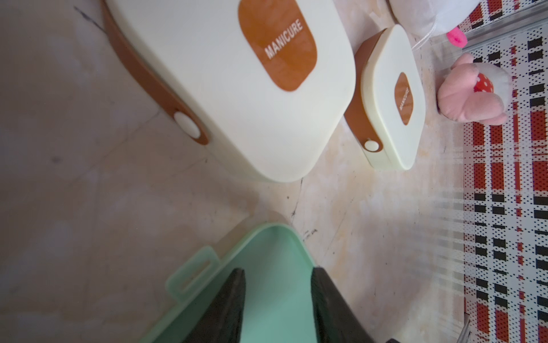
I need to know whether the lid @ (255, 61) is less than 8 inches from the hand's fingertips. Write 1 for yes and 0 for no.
1
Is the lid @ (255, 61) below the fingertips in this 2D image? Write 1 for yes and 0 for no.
0
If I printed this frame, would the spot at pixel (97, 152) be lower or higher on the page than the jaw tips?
higher
